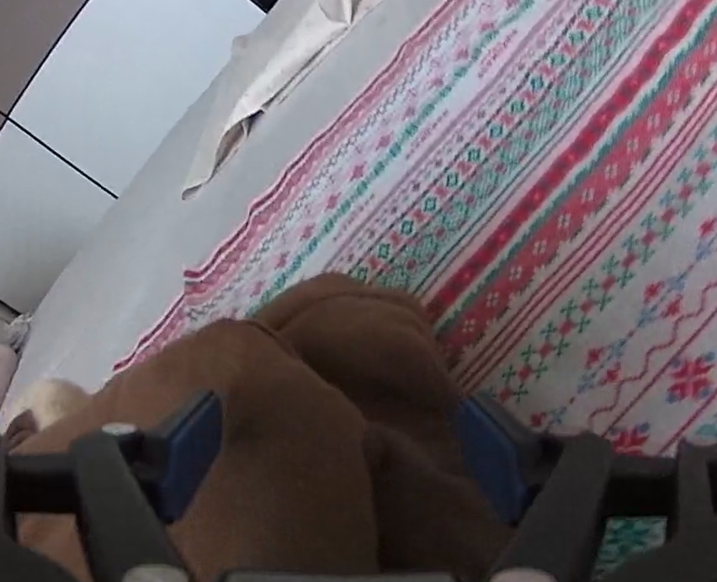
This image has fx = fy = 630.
1. Between pixel column 161, row 61 and pixel column 597, row 4, which is further from where the shot was taken?
Options: pixel column 161, row 61 | pixel column 597, row 4
pixel column 161, row 61
2. Which is nearer to the camera, would you say: pixel column 313, row 267 or the blanket at column 667, row 216?
Options: pixel column 313, row 267 | the blanket at column 667, row 216
the blanket at column 667, row 216
3. Length of the straight line joining the blanket at column 667, row 216 and pixel column 216, row 20?
Options: 2154.0 centimetres | 979.7 centimetres | 445.6 centimetres | 202.7 centimetres
202.7 centimetres
4. How far from the camera would you say pixel column 610, row 13 is?
Options: 17.7 centimetres | 28.9 centimetres
28.9 centimetres
5. Next: pixel column 112, row 104 or pixel column 34, row 325, which is closer to the camera?
Options: pixel column 34, row 325 | pixel column 112, row 104
pixel column 34, row 325
6. What's the distance between pixel column 34, row 325 and pixel column 313, row 267?
Options: 219.0 centimetres | 131.0 centimetres | 612.4 centimetres | 366.2 centimetres
131.0 centimetres
7. Measure pixel column 610, row 13 to pixel column 597, row 4, straight line. (in cm)
1.8 centimetres
8. what is distance of pixel column 216, row 20 to the camera
Options: 372.1 centimetres | 192.8 centimetres
192.8 centimetres
